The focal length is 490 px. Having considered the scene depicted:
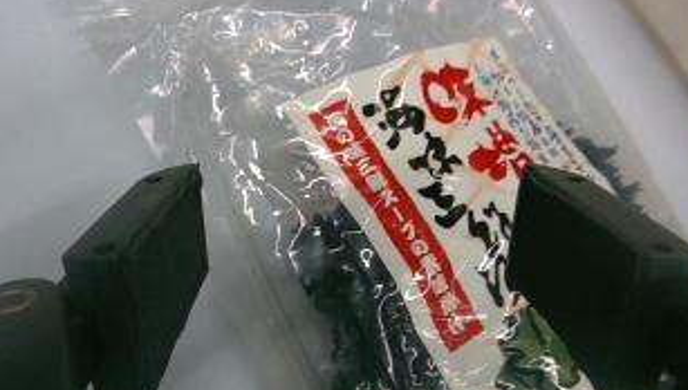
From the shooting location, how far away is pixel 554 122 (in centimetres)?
18.7

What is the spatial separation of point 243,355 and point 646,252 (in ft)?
0.335

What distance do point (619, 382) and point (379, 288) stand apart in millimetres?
61

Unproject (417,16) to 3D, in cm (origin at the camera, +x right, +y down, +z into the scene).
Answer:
(3.0, -7.2, 20.1)

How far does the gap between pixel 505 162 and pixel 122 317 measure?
0.128 meters

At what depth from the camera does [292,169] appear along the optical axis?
0.142 metres

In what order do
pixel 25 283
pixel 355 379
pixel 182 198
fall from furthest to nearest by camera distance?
1. pixel 355 379
2. pixel 182 198
3. pixel 25 283

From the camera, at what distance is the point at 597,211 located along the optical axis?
0.285ft

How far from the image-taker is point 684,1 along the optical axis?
241 millimetres

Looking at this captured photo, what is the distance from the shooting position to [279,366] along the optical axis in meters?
0.137

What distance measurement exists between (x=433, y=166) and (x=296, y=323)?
6.3 cm

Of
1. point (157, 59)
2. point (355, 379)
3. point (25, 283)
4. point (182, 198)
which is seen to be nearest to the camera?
point (25, 283)

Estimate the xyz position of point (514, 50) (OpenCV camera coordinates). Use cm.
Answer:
(7.5, -6.3, 22.0)

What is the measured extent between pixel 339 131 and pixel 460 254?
0.050m

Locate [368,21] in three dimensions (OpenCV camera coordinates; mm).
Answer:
(9, -67, 191)

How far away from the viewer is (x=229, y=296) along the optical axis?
138 mm

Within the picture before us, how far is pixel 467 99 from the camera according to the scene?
168 mm

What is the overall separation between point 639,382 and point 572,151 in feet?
0.382

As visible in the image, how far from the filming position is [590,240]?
86 mm

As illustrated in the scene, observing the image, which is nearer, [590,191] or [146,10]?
[590,191]

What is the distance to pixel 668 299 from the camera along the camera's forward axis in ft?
0.248

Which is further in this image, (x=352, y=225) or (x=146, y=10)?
(x=146, y=10)

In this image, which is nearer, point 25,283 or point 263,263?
point 25,283
